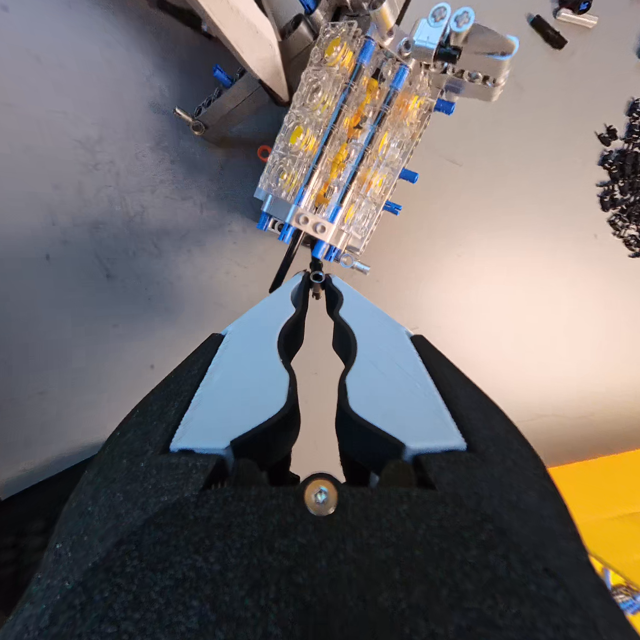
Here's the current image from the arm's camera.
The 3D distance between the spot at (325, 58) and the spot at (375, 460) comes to 14 centimeters.
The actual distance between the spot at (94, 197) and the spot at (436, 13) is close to 19 centimeters.
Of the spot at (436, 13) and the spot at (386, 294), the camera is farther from the spot at (386, 294).
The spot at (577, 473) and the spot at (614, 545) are 7 centimeters apart.
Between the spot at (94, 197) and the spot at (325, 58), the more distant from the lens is the spot at (94, 197).
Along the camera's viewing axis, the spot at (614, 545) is 18 centimeters out.
